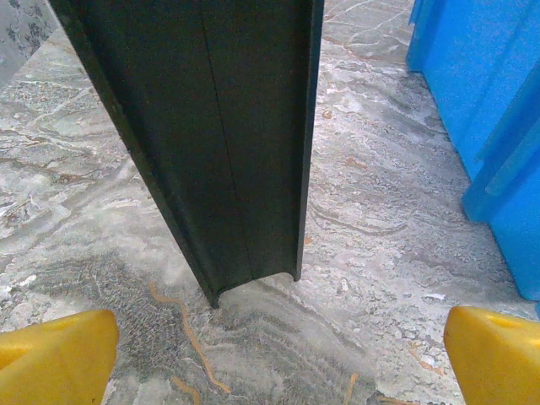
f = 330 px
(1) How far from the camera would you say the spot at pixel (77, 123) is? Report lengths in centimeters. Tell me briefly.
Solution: The spot at pixel (77, 123) is at a depth of 23.4 centimeters.
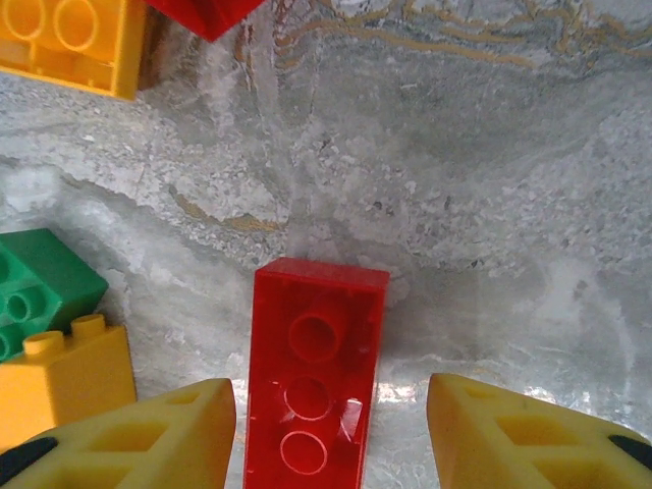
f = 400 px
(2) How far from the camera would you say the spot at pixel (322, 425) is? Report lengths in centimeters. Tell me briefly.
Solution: The spot at pixel (322, 425) is at a depth of 10.2 centimeters.
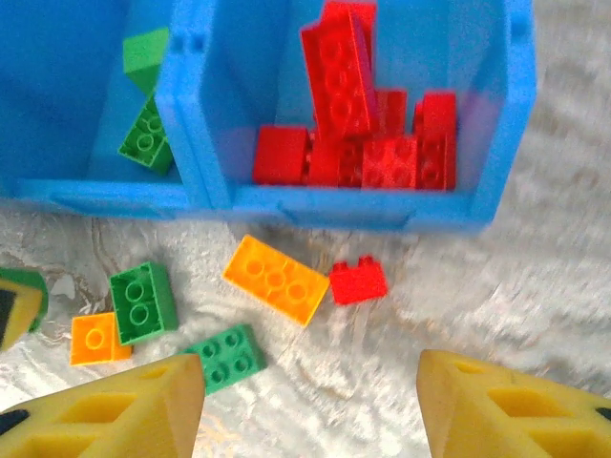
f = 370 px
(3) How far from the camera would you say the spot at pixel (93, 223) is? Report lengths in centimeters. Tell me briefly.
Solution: The spot at pixel (93, 223) is at a depth of 29.2 centimeters.
